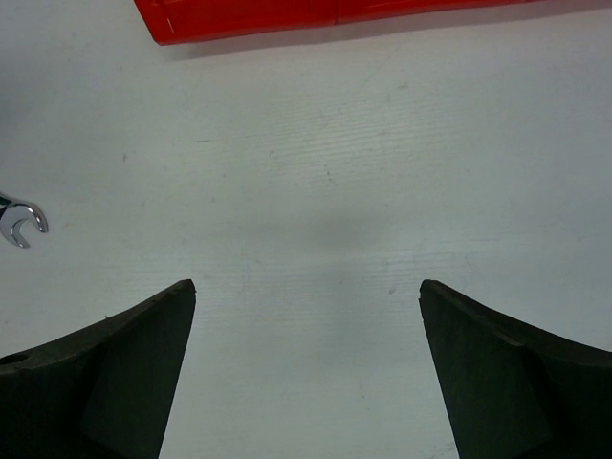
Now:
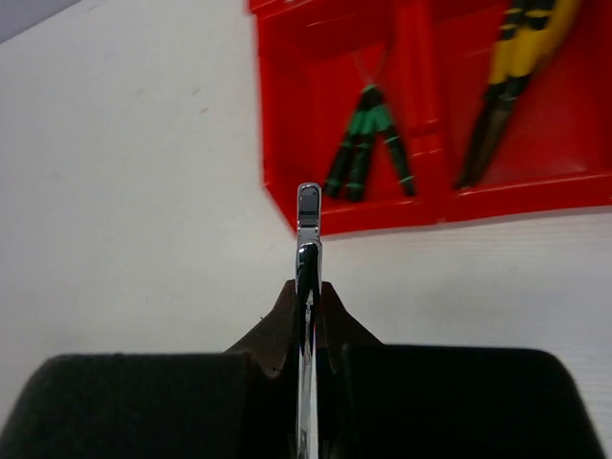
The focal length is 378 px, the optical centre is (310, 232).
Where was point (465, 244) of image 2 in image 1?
[355, 55]
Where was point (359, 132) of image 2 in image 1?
out of view
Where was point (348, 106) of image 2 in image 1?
out of view
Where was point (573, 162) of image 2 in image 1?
out of view
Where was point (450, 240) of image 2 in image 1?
[340, 51]
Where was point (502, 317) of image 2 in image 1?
[391, 134]
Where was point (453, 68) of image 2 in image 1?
out of view
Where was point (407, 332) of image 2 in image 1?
[294, 159]
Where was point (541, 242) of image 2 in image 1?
[430, 51]
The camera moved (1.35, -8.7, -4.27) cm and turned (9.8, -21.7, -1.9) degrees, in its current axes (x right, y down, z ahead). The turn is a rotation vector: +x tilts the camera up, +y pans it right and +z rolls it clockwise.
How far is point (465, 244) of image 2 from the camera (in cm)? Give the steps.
Match in image 1: (355, 55)
Lens distortion: small
With the camera's turn undone = (355, 55) rotated by (-9.8, 21.7, 1.9) degrees = (512, 117)
Shift in y = 117 - 244 = -127 px
Pixels from centre = 117 - 232 = -115 px
Depth = (focal length * move down - pixels from centre * move ahead) / shift = (378 * (-8.7) - (-115) * (-4.27)) / (-127) = (-3288.6 - 491.05) / (-127) = -3779.65 / (-127) = 29.8 cm
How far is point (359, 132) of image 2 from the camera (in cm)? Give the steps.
Match in image 1: out of view, so can't triangulate
Depth by eye: about 32.1 cm
